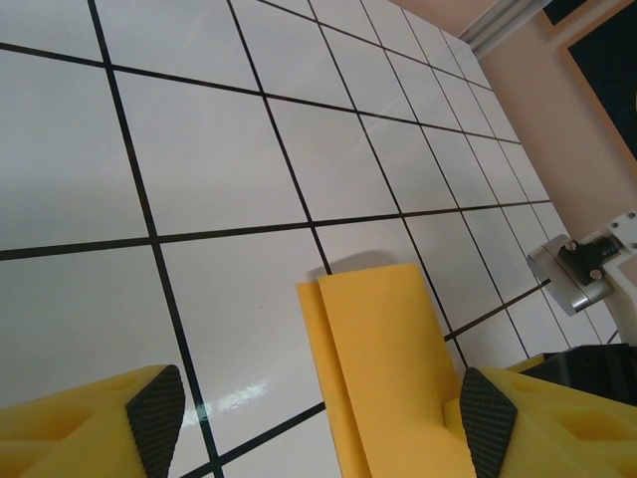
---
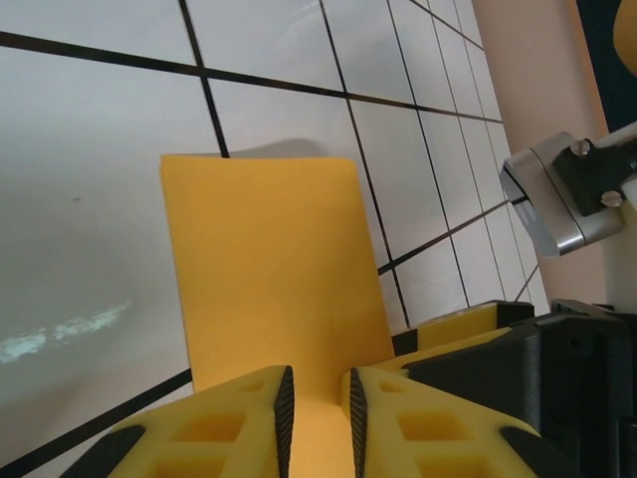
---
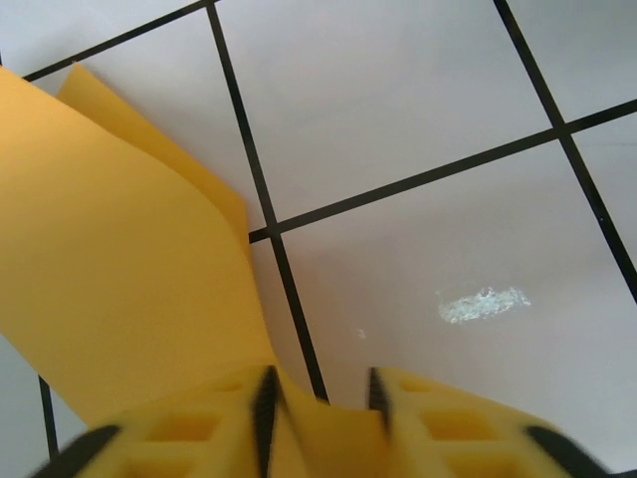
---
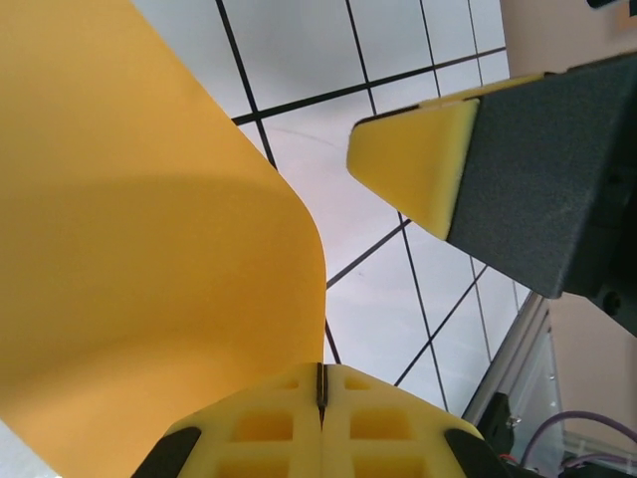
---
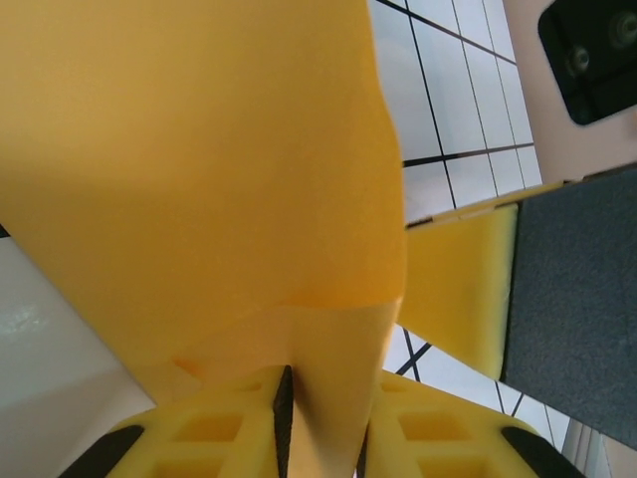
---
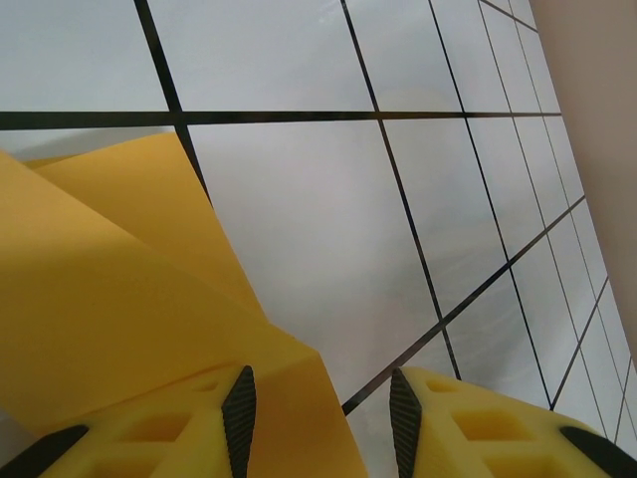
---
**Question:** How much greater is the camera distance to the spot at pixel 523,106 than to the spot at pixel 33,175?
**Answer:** about 277 mm

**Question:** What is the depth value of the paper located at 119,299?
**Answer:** about 80 mm

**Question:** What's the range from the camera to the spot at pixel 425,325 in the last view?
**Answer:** about 173 mm

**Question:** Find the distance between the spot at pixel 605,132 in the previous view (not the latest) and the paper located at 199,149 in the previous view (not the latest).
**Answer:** about 522 mm

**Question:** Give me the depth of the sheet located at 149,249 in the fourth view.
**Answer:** about 154 mm

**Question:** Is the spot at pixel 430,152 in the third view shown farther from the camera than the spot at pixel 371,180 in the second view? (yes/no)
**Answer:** no

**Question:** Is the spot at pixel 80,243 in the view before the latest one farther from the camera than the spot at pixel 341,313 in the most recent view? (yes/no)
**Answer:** no

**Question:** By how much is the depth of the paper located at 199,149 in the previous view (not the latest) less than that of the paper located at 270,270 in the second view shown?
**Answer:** 25 mm

